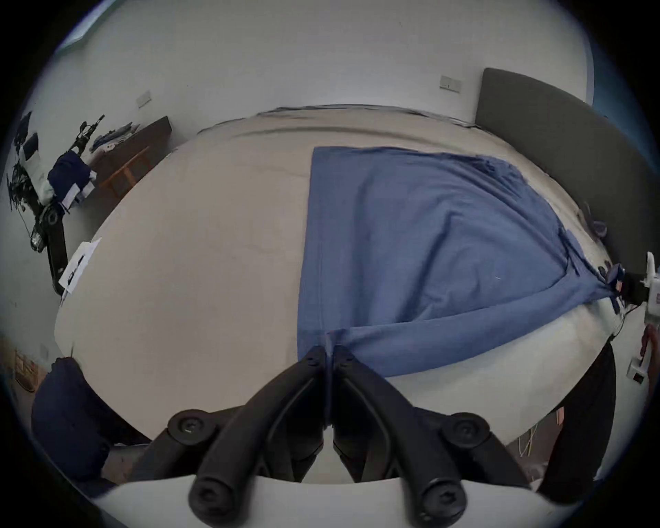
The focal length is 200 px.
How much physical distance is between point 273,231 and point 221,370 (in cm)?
18.5

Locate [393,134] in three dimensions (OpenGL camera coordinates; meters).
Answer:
(0.196, 0.405, -0.503)

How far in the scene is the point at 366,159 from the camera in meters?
0.383

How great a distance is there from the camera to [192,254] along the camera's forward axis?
0.797 ft

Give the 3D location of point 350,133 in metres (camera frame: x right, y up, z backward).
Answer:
(0.062, 0.400, -0.507)

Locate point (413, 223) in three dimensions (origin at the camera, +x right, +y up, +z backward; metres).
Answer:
(0.116, 0.058, -0.254)

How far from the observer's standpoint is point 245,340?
0.171 meters

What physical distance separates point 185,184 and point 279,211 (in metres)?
0.356

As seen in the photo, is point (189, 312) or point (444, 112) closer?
point (189, 312)

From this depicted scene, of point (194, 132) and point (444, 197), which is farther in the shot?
point (194, 132)

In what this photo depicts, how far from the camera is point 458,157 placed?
15.81 inches

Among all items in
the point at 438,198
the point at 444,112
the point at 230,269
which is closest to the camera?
the point at 230,269

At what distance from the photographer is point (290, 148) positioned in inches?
17.67

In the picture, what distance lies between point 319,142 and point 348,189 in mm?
269

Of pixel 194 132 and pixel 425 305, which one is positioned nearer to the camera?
pixel 425 305

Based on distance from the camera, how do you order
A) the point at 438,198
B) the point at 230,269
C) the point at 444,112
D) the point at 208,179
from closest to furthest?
the point at 230,269
the point at 438,198
the point at 208,179
the point at 444,112

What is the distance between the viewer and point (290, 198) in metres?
0.304

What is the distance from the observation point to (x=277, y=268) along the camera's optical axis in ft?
0.721

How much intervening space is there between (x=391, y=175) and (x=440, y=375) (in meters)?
0.339

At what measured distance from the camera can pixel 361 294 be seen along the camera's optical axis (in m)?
0.192

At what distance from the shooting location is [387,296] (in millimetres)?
189

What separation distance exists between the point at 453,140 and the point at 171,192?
92.8 cm

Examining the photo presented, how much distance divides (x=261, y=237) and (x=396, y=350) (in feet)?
0.696
